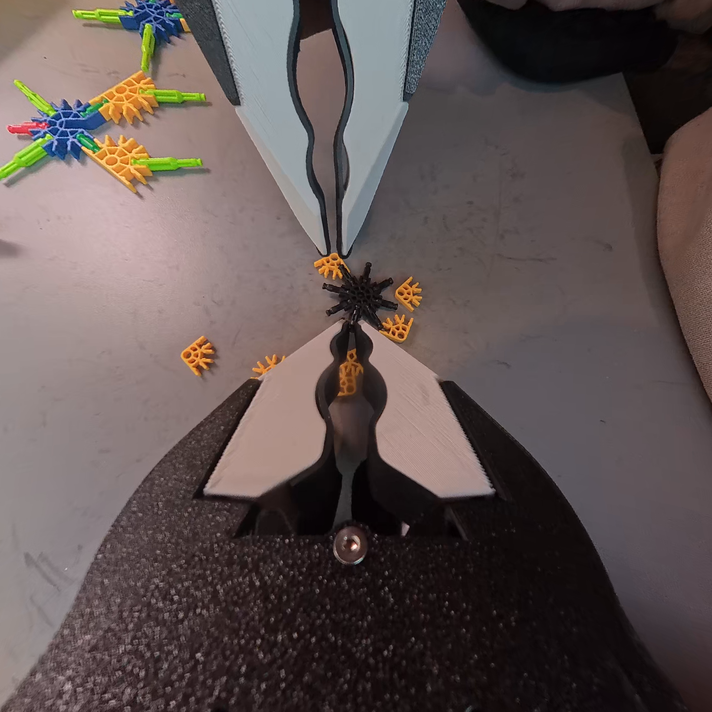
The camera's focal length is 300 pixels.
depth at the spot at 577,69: 20.5 cm
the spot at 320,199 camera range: 12.8 cm
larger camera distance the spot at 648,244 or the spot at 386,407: the spot at 648,244
